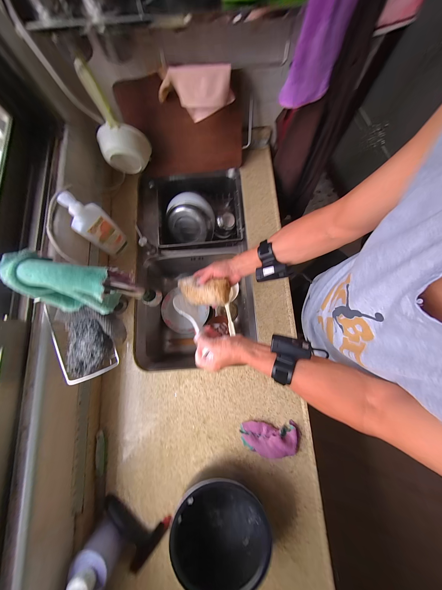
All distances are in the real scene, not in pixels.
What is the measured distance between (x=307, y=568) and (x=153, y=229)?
1.059 meters

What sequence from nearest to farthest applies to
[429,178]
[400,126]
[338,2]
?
[429,178], [338,2], [400,126]

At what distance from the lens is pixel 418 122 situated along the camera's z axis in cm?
93.2

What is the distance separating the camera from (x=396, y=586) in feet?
3.753

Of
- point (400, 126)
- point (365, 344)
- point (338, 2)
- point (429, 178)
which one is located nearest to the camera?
point (429, 178)

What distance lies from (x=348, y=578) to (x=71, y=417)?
1886 millimetres

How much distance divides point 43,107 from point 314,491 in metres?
1.208

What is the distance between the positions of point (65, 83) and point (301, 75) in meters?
0.515

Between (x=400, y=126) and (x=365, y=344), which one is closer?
(x=365, y=344)

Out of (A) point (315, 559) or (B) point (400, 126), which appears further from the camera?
(B) point (400, 126)

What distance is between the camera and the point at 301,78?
1.392 feet

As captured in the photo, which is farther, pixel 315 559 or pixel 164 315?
pixel 164 315

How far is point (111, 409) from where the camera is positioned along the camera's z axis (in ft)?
1.819

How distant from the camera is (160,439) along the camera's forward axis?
1.763ft

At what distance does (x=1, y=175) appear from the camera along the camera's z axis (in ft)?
1.735

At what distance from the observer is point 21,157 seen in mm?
537

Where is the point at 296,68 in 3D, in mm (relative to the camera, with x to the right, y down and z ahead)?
(159, -475, 412)

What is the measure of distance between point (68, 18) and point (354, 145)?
57.48 inches

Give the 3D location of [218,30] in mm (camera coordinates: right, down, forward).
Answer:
(-5, -544, 403)

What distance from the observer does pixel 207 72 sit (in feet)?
1.405

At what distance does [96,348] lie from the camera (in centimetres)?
37.1

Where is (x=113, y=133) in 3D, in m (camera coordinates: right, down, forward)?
(-0.297, -0.445, 0.540)

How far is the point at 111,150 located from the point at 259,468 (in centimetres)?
97.3
